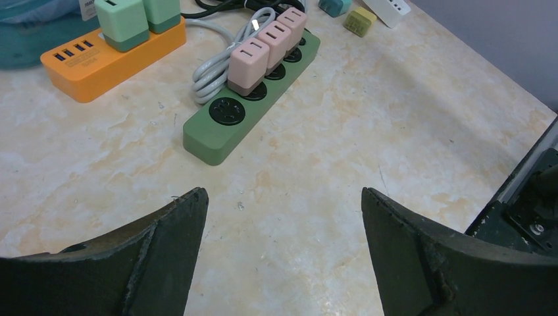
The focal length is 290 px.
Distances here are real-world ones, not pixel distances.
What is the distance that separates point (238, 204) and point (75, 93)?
0.645ft

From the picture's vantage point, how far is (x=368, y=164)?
34.1cm

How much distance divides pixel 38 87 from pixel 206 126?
0.591 ft

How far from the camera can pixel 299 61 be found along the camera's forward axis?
0.37 meters

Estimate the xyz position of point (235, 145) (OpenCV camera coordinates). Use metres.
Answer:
(-0.051, -0.013, 0.299)

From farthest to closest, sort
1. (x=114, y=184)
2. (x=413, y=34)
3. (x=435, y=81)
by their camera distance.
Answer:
(x=413, y=34), (x=435, y=81), (x=114, y=184)

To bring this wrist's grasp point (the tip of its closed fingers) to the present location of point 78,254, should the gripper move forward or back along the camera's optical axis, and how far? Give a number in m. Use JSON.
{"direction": "back", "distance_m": 0.083}

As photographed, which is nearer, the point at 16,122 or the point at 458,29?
the point at 16,122

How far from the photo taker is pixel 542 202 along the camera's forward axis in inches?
14.29

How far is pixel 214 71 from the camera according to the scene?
300 mm

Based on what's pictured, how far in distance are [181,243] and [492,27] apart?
0.75 m

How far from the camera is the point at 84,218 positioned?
0.763ft

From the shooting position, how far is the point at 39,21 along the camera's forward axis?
32.6 centimetres

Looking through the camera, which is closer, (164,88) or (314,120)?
(164,88)

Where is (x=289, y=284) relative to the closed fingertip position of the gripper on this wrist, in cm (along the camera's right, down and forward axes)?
(0.5, 9.1, 9.6)

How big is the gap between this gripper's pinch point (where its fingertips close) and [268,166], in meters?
0.16

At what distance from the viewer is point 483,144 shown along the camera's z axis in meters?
0.42

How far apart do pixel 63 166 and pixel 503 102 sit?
641 mm

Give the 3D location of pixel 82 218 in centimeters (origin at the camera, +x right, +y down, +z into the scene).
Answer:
(-16.6, 5.0, 23.2)

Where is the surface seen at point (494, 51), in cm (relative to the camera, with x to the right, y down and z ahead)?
(45.9, -23.1, 61.1)

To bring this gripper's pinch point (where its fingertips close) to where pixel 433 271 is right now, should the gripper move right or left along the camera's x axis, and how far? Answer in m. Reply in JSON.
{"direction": "right", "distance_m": 0.041}

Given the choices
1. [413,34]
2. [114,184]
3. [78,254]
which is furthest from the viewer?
[413,34]

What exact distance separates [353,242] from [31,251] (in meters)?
0.27

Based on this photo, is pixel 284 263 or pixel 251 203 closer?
pixel 284 263

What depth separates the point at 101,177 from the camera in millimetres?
254

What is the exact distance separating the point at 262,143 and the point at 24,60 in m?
0.27

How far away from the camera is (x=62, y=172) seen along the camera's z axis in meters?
0.25
